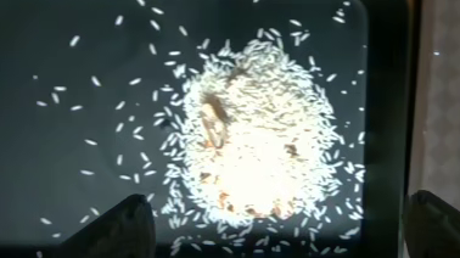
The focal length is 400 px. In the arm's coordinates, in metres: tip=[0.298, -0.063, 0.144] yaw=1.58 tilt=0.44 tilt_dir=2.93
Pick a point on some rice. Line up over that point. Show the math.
Rice: at (253, 140)
Where the gripper would land: (248, 122)
Offset right in the image ~ 0.003 m
Offset up in the image ~ -0.012 m
Image right, in the arm's axes = (cos(yaw), sin(yaw)) = (cos(1.58), sin(1.58)) = (-0.009, 1.000)
Image up, in the arm's axes = (-sin(yaw), cos(yaw)) = (-1.000, -0.009)
Move = offset right * image right + offset up * image up = 0.003 * (-0.009, 1.000) + (-0.012) * (-1.000, -0.009) = (0.012, 0.003) m
Target = tip + move = (0.298, -0.063) + (0.012, 0.003) = (0.310, -0.060) m
Length of the move = sqrt(0.012**2 + 0.003**2) = 0.012 m
Lined up already (within 0.02 m)? 0.012 < 0.02, so yes
